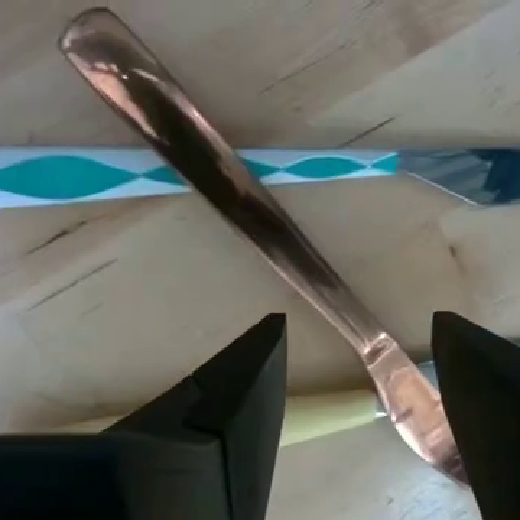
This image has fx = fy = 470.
> For a viewer looking at a mirror reflection of this photo, which item sits on the right-hand side, the pale yellow handle located at (324, 413) or the slim copper-coloured utensil located at (113, 59)?
the slim copper-coloured utensil
> If the slim copper-coloured utensil located at (113, 59) slid straight away from the gripper, which way would it move across this image, right or left?
left
